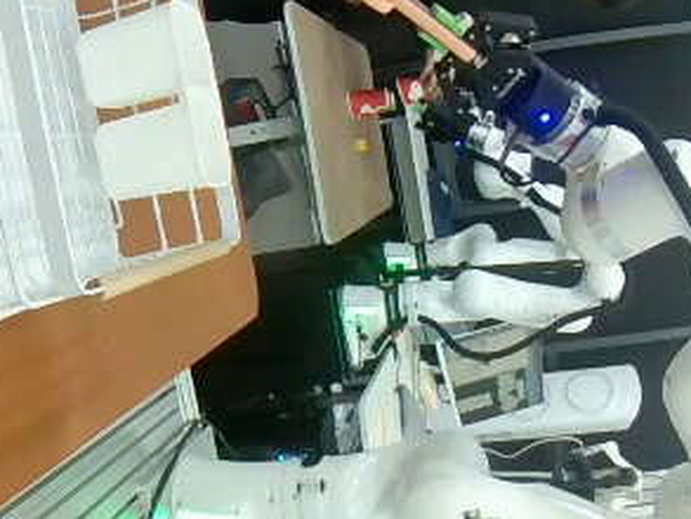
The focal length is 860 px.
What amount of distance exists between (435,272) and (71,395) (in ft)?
4.83

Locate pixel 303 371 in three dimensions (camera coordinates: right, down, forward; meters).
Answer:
(-0.105, 0.283, 2.156)

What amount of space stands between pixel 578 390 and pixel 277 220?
3.668 feet

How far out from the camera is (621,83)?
9.742 ft

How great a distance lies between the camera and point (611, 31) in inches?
115.34

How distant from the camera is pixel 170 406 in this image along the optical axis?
1.01 meters

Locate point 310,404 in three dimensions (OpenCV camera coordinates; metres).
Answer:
(-0.074, 0.316, 1.849)

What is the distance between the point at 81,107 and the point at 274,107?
1.07 metres

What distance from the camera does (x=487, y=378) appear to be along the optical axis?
2386 mm

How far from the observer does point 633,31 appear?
2912 mm

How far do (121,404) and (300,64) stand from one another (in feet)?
3.35

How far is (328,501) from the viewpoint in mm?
910

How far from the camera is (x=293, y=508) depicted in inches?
36.48

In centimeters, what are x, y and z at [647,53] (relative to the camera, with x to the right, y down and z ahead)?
(111.0, -74.6, 293.4)

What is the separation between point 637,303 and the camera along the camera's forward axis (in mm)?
3189

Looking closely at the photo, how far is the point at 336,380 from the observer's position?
2037 mm
